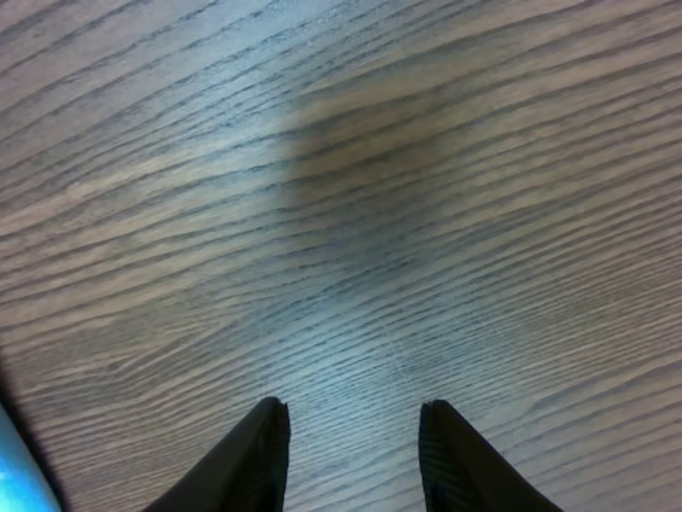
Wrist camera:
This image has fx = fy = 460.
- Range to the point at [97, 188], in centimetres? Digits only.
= 17.3
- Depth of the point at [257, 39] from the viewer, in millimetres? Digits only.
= 155
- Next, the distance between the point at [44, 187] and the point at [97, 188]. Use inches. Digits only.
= 0.8
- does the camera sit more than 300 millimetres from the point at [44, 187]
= no
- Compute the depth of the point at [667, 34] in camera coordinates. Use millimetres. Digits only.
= 156
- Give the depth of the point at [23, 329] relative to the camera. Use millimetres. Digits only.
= 194
